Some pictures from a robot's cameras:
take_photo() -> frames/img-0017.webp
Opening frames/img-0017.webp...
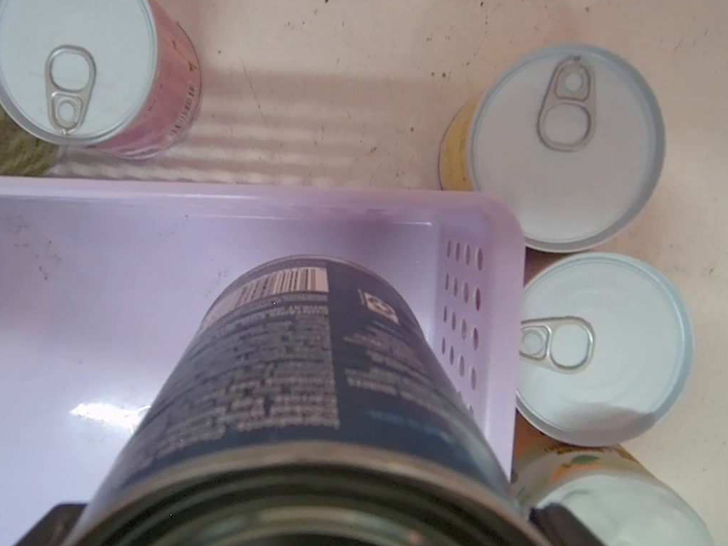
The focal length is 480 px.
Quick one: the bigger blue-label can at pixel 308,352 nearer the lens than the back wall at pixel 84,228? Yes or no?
Yes.
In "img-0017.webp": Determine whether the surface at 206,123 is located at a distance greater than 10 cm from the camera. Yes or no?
Yes.
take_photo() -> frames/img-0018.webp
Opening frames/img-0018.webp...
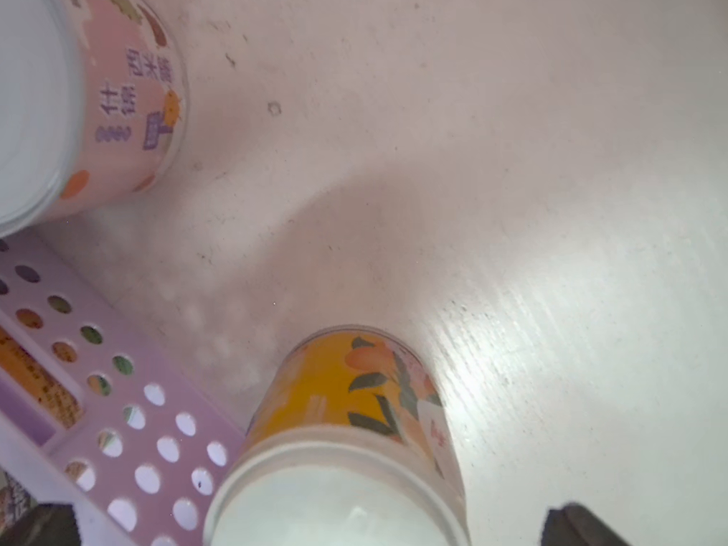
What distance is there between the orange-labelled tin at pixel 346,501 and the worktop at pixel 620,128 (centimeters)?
Approx. 13.3 cm.
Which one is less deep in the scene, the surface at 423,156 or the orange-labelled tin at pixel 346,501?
The orange-labelled tin at pixel 346,501.
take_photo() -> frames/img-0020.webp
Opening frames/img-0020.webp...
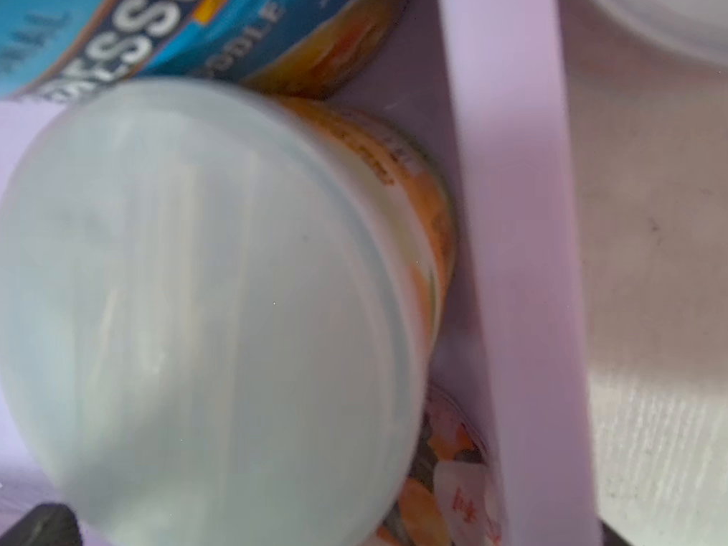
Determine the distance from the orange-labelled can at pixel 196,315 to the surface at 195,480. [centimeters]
Approx. 2.7 cm.
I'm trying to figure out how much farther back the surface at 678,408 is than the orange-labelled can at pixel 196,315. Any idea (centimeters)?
Approx. 7.2 cm.
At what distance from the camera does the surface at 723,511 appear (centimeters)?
Approx. 14.5 cm.
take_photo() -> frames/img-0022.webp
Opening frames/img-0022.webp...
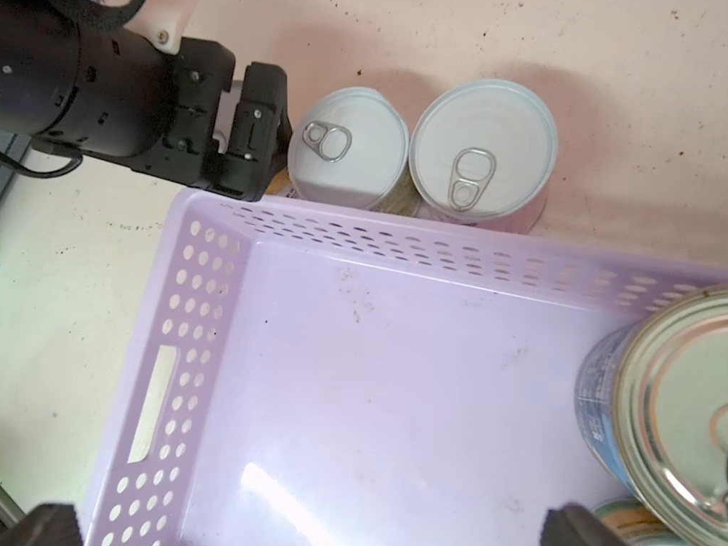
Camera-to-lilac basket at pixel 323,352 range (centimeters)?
Approx. 33.0 cm.
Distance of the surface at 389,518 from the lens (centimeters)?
Approx. 29.9 cm.
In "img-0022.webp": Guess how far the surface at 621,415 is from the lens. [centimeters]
Approx. 18.3 cm.
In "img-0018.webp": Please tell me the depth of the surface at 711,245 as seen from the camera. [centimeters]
Approx. 16.6 cm.
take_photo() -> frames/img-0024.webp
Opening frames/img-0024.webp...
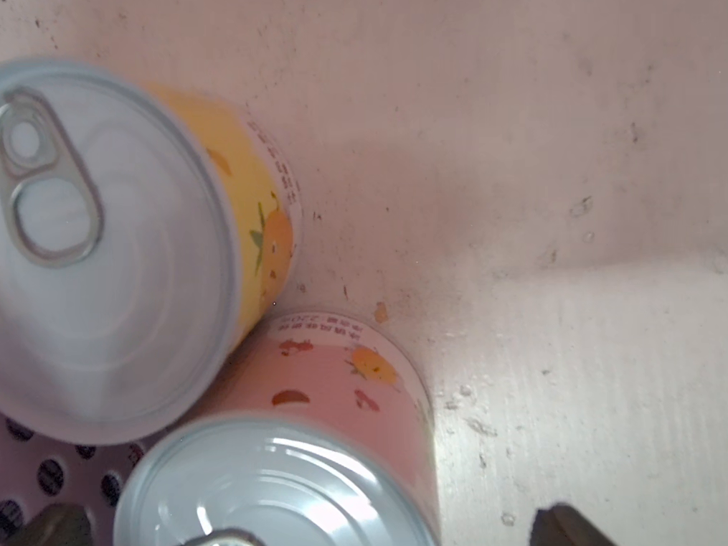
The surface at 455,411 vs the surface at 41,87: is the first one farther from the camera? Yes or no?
Yes.
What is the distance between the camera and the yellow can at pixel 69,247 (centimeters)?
Approx. 9.6 cm.
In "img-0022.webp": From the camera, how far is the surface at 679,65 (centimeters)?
Approx. 30.7 cm.
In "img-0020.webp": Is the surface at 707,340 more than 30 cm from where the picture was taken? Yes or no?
No.
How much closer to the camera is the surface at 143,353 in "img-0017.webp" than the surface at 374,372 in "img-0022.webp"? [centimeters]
5.3 cm.
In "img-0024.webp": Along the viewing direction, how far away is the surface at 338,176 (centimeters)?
Approx. 14.7 cm.
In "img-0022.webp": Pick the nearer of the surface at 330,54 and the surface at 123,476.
The surface at 123,476.
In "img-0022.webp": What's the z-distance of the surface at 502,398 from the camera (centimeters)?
Approx. 29.6 cm.
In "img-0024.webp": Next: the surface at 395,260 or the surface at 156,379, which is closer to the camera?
The surface at 156,379.
